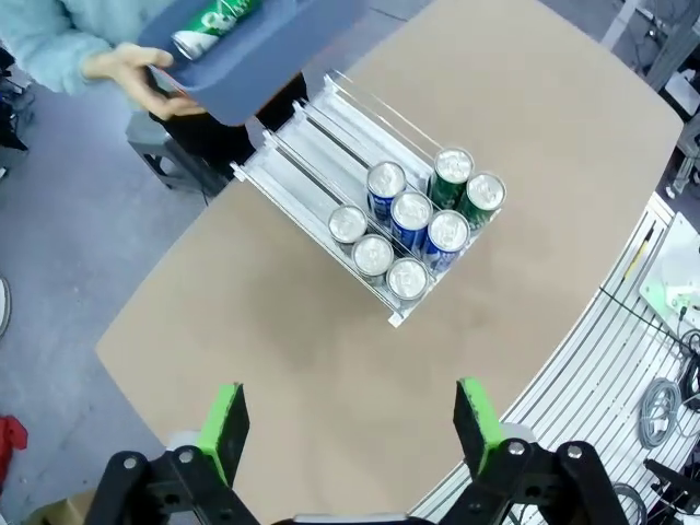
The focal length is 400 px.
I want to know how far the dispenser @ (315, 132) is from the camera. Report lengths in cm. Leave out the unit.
66.1
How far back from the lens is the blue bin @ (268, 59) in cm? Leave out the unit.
40.3
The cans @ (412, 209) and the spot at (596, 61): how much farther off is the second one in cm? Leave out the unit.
17.2
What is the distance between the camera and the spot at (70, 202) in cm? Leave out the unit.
171.3
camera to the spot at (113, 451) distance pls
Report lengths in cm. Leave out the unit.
144.0
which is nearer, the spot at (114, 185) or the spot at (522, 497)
spot at (522, 497)
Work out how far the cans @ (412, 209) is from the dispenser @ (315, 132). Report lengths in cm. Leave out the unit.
28.0
